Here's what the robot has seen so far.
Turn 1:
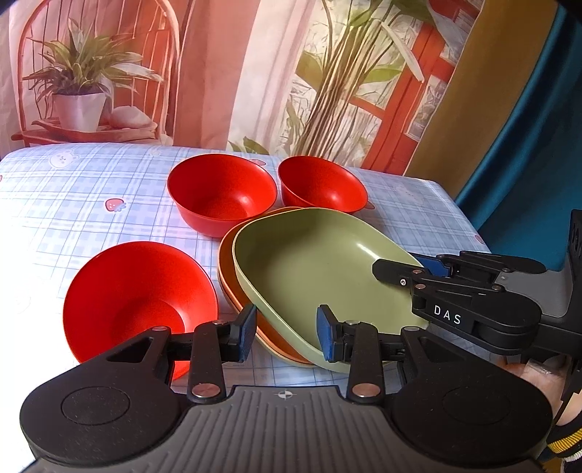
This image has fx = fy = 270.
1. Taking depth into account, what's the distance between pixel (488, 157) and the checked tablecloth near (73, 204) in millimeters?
It comes to 801 millimeters.
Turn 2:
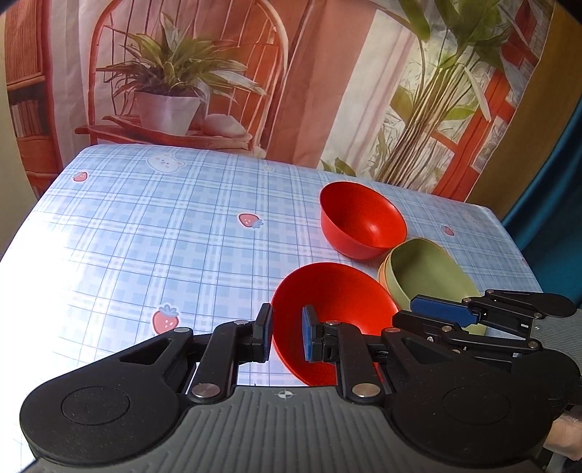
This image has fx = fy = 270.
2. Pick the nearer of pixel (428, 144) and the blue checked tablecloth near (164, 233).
Should be the blue checked tablecloth near (164, 233).
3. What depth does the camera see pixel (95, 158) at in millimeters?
322 millimeters or so.
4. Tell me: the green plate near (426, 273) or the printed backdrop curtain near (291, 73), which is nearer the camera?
The green plate is the nearer one.
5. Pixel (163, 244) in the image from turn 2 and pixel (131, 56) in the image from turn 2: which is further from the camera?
Pixel (131, 56) in the image from turn 2 lies farther out.
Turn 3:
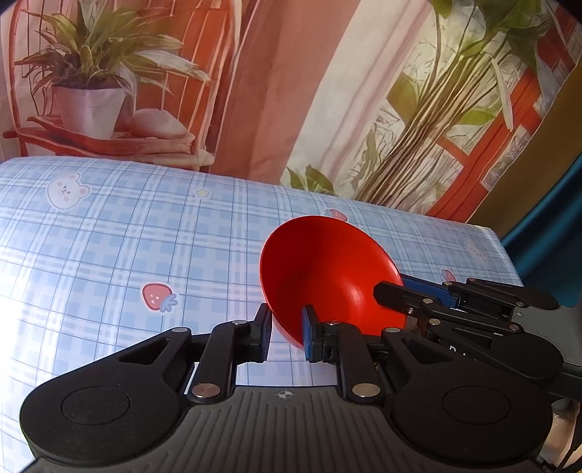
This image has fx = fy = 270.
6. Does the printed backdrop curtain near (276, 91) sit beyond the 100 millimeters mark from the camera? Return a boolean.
True
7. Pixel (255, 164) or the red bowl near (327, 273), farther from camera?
It would be pixel (255, 164).
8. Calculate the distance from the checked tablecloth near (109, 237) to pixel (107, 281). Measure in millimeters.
Close to 44 millimeters.
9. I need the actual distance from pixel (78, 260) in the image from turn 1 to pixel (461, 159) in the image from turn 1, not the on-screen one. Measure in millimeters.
About 738 millimeters apart.
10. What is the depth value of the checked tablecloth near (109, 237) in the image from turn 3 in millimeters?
It's about 198 millimeters away.
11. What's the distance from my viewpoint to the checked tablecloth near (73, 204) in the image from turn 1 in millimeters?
Somewhere near 240 millimeters.
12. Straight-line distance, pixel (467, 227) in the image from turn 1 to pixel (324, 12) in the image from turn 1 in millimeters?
It's about 444 millimeters.
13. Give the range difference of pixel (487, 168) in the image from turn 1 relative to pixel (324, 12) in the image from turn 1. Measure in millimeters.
It's 221 millimeters farther away.
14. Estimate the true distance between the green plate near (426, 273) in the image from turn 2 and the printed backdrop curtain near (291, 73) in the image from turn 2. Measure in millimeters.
That's roughly 359 millimeters.
